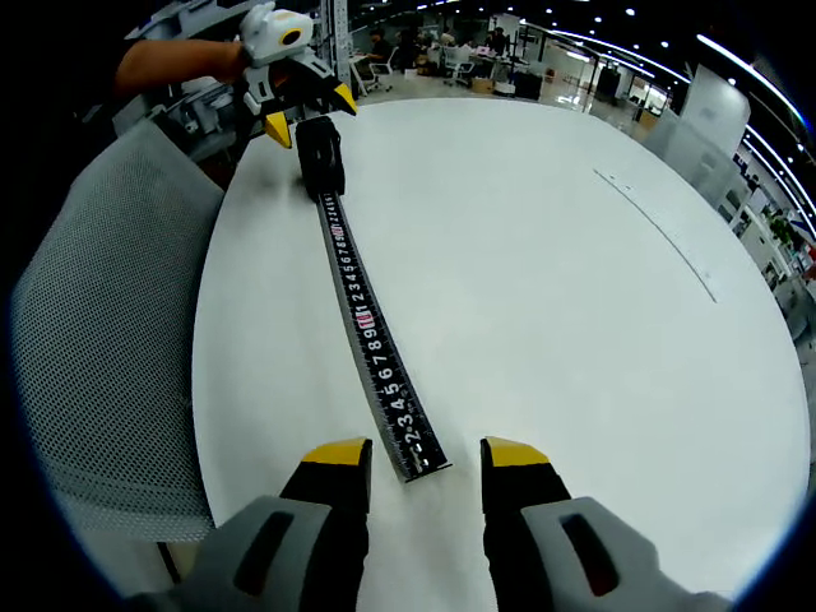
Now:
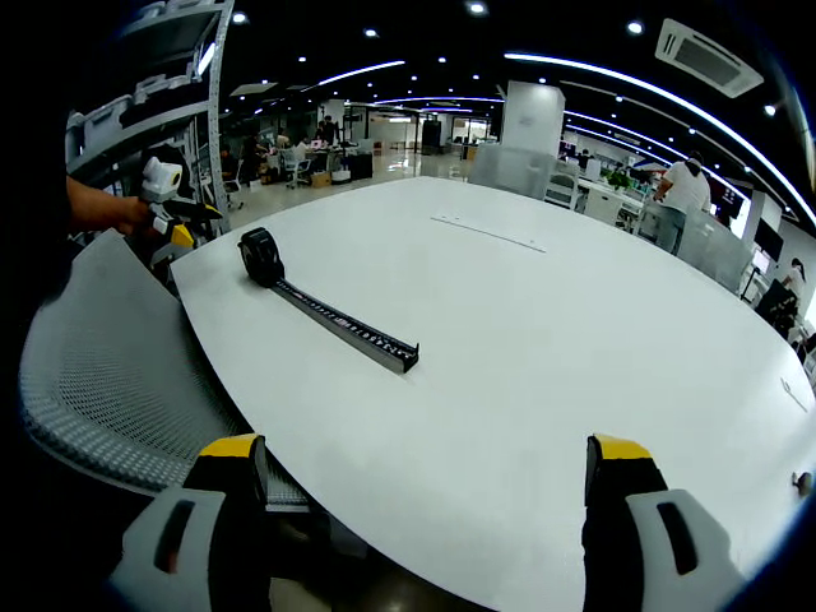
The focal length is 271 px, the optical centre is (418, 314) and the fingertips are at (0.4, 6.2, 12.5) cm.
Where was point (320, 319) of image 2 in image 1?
[335, 270]
